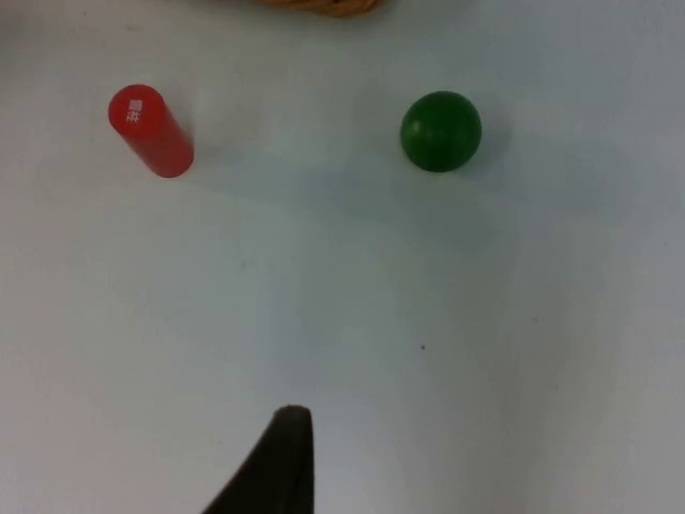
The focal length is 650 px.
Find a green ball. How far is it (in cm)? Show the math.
Pixel: (440, 131)
Opposite edges: (399, 132), (482, 132)
Apparent size = 482 - 399 = 83 px
Actual size: about 4.5 cm
Depth = focal length * actual size / apparent size = 650 * 4.5 / 83 = 35.2 cm
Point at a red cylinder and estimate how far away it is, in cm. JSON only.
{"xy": [150, 131], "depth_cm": 33.3}
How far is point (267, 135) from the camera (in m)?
0.392
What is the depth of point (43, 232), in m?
0.385
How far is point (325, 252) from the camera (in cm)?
37.5
